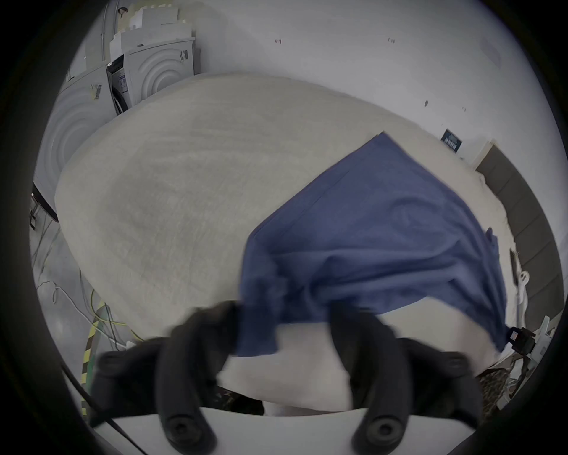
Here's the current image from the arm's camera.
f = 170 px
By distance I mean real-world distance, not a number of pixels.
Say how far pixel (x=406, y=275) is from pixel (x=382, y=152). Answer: 0.264m.
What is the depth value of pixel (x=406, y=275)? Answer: 0.158m.
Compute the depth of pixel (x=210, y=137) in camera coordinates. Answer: 0.249m.
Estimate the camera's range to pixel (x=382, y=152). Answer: 0.294m.
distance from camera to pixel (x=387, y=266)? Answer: 0.168m.
